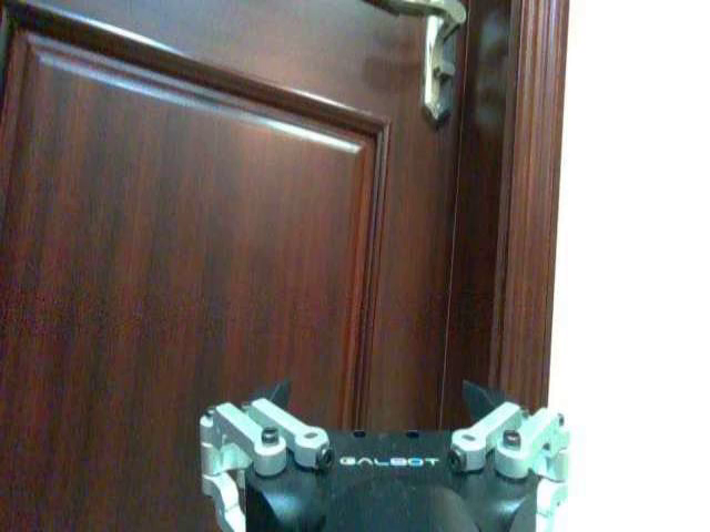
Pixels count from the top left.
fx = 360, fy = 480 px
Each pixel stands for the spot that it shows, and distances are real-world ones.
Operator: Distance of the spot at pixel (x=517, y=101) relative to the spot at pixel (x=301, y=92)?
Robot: 28.2cm
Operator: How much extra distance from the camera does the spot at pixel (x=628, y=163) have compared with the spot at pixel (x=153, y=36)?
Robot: 12.7cm
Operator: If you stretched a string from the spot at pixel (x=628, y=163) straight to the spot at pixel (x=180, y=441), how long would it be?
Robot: 69.1cm
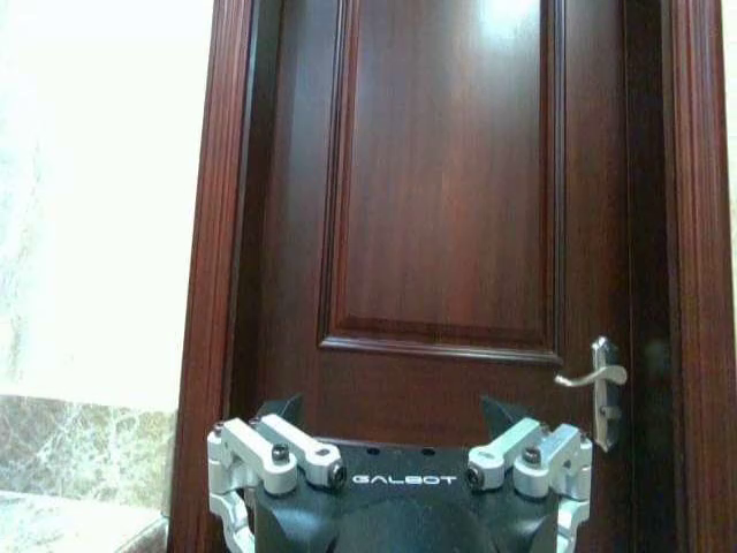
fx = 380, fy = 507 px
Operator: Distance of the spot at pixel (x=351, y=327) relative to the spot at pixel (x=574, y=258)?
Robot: 42.1cm
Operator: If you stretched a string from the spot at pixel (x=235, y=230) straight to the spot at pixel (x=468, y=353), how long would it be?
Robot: 43.3cm
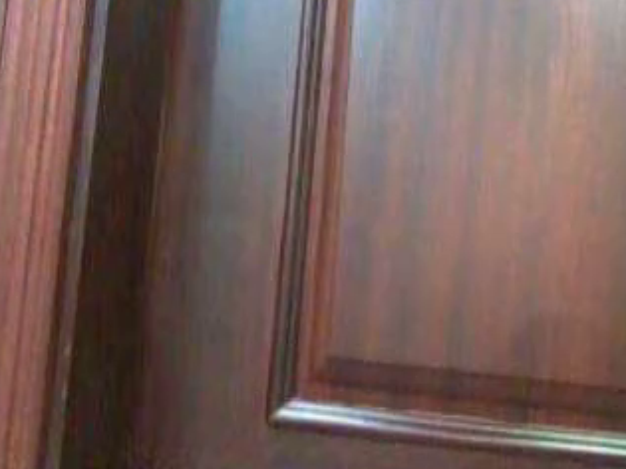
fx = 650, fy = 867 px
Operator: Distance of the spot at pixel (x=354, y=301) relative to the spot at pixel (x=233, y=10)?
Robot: 22.6cm
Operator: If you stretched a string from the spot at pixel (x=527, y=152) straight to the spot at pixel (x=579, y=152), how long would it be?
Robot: 4.4cm
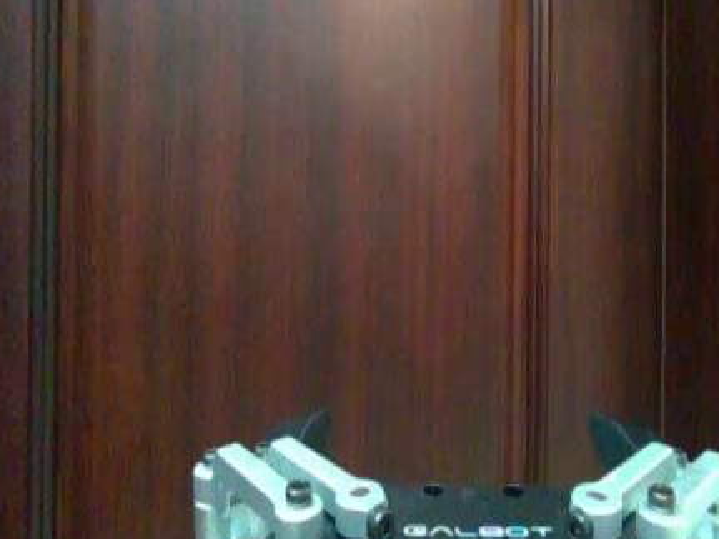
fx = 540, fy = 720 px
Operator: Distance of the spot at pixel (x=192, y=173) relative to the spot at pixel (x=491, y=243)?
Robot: 27.5cm
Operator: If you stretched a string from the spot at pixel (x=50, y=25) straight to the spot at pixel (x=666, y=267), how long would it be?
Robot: 57.7cm
